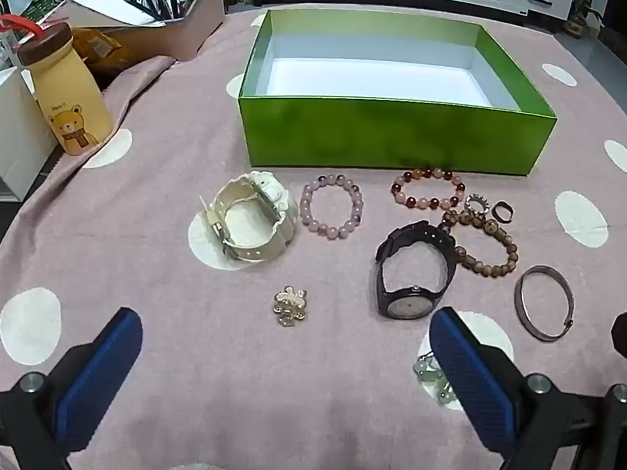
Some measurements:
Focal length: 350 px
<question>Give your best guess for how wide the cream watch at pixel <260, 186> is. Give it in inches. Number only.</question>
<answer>2.3</answer>
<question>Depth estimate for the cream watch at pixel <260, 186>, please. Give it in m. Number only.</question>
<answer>0.239</answer>
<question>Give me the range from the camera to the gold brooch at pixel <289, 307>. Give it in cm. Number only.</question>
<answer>21.4</answer>
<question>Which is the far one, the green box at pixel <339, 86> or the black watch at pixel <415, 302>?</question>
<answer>green box</answer>
